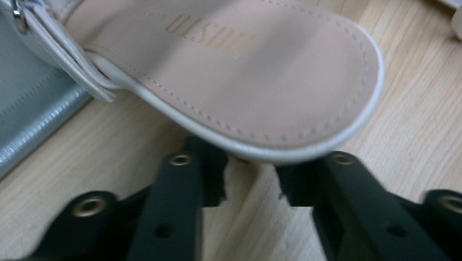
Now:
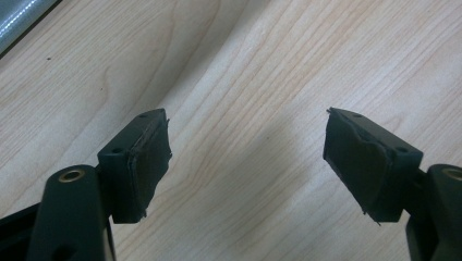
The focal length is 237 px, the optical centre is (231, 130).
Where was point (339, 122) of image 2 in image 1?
on the gripper
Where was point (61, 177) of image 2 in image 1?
on the gripper
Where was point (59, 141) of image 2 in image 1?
out of view
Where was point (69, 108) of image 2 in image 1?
out of view
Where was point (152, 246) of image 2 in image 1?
out of view
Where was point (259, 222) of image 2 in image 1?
out of view
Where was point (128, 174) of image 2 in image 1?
on the gripper
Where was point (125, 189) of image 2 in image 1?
on the gripper
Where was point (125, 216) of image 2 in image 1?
on the gripper
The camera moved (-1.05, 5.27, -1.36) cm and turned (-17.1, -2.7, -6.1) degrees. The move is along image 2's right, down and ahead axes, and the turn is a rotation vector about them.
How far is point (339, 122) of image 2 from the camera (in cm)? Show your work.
In image 1: it moves with the camera, so can't triangulate
Depth ≈ 9.3 cm
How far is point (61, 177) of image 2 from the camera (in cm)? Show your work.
In image 1: it moves with the camera, so can't triangulate
Depth ≈ 6.8 cm
